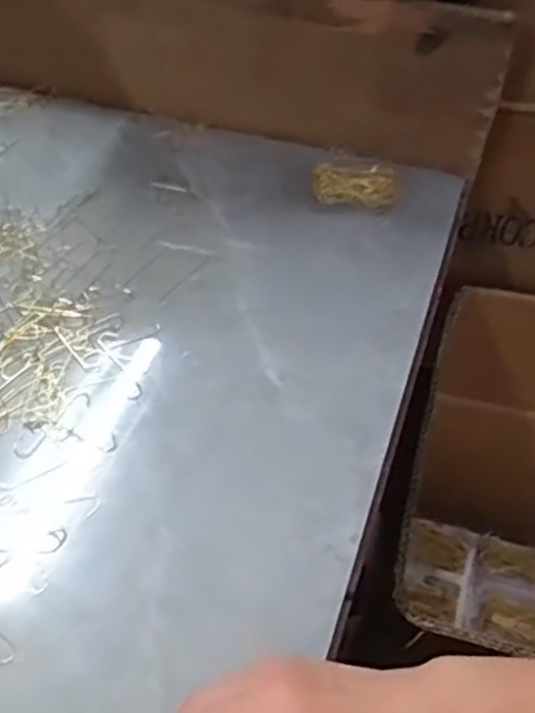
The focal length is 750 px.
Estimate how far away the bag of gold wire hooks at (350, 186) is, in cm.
63.5
